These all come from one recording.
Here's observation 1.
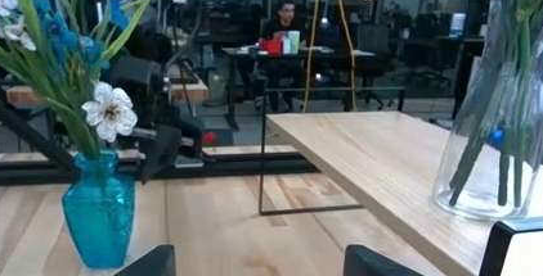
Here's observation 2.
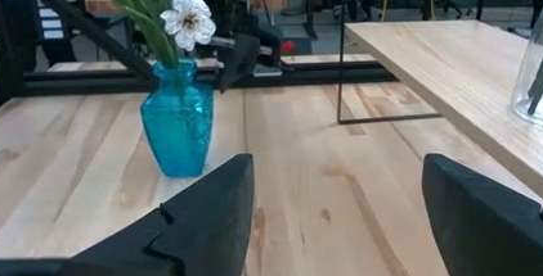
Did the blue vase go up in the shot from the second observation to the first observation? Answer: No.
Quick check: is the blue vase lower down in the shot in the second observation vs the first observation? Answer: No.
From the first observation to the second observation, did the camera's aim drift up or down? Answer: Down.
